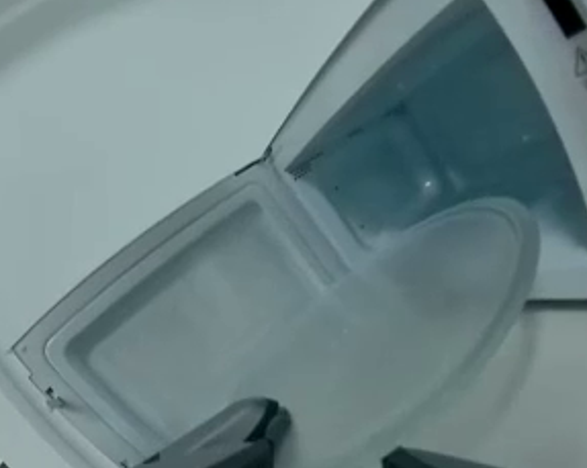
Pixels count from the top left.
camera depth of the spot at 84,368 - 26cm
camera depth of the spot at 410,189 - 47cm
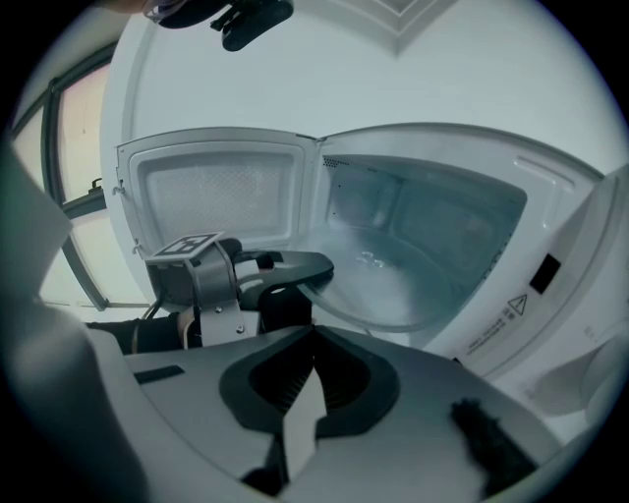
camera depth of the spot at 363,195 - 35cm
camera depth of the spot at 379,186 - 34cm
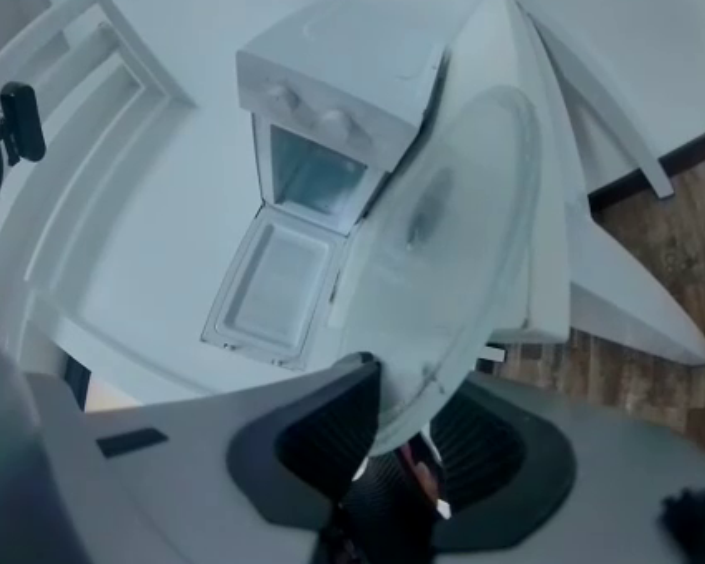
camera depth of the spot at 257,327 - 56cm
camera depth of the spot at 588,97 - 28cm
